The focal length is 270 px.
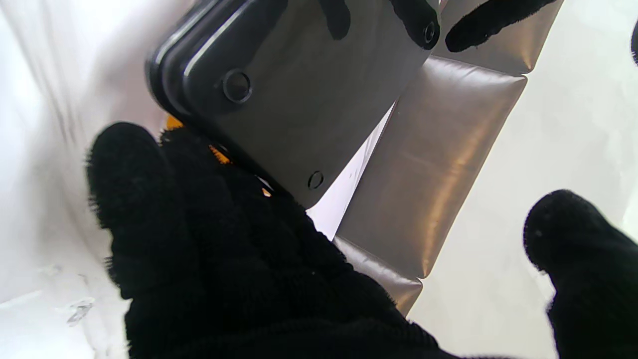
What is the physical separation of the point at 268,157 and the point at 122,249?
0.227ft

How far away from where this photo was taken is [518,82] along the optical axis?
452 millimetres

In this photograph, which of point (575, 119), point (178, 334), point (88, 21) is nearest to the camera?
point (178, 334)

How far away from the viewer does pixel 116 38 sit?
5.20 inches

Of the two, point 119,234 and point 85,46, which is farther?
point 85,46

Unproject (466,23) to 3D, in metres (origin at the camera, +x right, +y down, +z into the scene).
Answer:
(0.095, -0.101, 0.173)

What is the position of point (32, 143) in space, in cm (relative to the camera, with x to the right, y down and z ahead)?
(-13.0, -1.7, 12.1)

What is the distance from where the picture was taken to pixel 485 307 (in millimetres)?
405

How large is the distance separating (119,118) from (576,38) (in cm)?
62.1

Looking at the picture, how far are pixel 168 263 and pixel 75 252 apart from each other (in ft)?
0.420

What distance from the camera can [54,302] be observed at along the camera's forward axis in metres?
0.155

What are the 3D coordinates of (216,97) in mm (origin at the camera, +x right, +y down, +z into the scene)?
(-38, -31, 100)

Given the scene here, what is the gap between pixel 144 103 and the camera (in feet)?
0.507

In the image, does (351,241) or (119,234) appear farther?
(351,241)

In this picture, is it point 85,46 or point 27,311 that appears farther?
point 27,311

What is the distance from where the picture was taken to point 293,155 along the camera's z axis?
139mm

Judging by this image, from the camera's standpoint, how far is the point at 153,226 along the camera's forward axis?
7.6cm

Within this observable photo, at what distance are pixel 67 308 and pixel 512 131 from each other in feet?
1.862

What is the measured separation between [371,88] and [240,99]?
0.090 metres

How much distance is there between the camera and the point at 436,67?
1.682 ft

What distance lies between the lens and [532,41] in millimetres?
453

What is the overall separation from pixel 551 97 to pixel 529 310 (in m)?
0.325

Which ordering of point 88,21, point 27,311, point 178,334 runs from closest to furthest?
point 178,334, point 88,21, point 27,311
